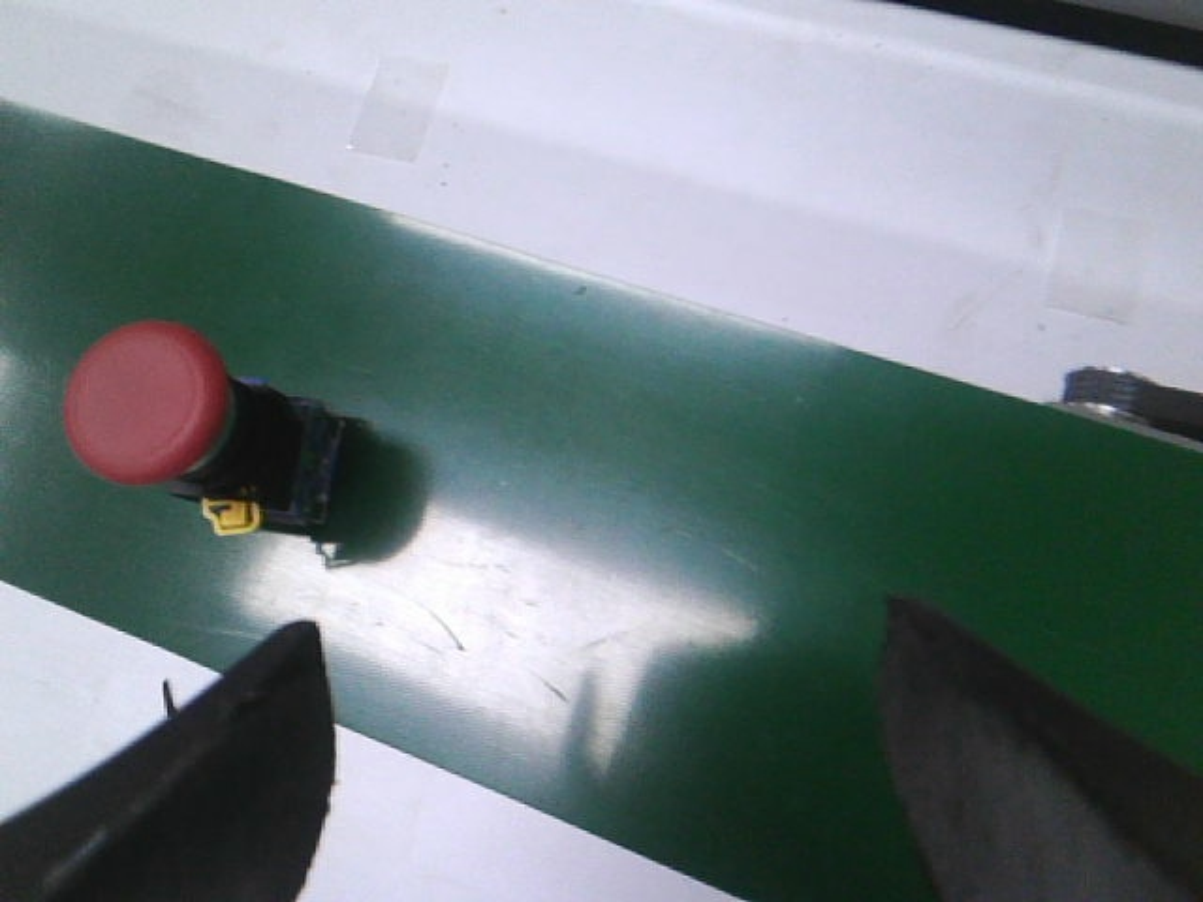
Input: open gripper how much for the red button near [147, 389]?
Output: Around 3.5 cm
